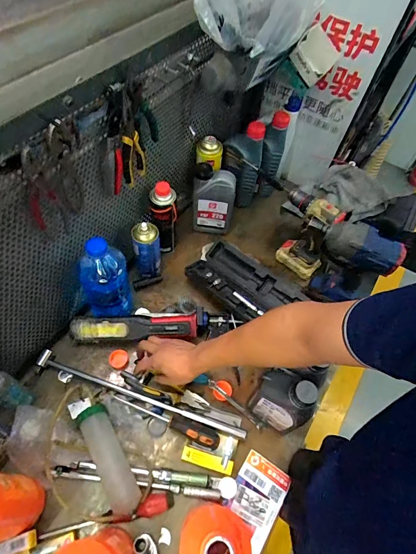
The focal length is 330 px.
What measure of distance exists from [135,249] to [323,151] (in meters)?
0.657

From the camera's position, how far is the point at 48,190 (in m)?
0.558

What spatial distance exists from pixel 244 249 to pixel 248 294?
18.9 cm

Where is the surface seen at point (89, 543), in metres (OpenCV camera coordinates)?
(-0.151, 0.340, 0.419)

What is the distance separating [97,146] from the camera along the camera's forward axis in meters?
0.578

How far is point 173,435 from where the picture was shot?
707mm

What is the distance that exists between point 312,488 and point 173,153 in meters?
0.727

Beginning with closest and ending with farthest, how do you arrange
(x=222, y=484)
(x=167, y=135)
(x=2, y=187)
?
(x=2, y=187), (x=222, y=484), (x=167, y=135)

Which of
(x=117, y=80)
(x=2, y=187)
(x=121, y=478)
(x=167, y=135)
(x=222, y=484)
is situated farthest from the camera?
(x=167, y=135)

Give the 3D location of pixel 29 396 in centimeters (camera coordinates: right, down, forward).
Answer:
(-36.7, 24.5, 67.5)

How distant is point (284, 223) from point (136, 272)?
19.40 inches

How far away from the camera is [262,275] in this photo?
2.797 ft

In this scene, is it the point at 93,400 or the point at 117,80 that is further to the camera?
the point at 93,400

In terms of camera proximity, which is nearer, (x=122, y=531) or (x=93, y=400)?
(x=122, y=531)

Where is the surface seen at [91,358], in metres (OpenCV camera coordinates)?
(-0.270, 0.189, 0.765)

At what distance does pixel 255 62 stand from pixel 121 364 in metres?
0.722

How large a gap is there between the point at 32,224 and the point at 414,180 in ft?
8.831

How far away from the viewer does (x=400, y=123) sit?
1.935m

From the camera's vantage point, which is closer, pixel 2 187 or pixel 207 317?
pixel 2 187

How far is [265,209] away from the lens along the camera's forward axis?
3.358 feet

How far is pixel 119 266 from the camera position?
691 mm

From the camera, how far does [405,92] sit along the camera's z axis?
171.7cm

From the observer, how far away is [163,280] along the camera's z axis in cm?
88.7
